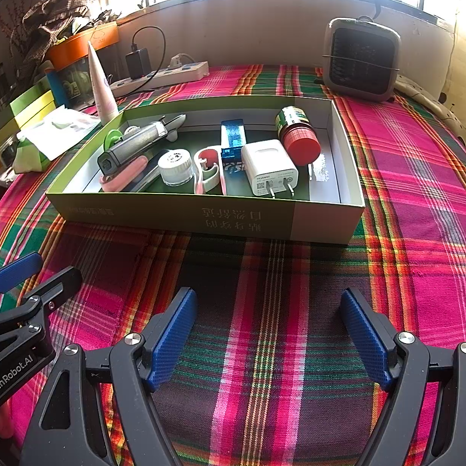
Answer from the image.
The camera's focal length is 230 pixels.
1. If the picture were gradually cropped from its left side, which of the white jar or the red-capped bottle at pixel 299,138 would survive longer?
The red-capped bottle
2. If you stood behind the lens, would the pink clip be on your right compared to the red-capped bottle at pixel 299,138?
No
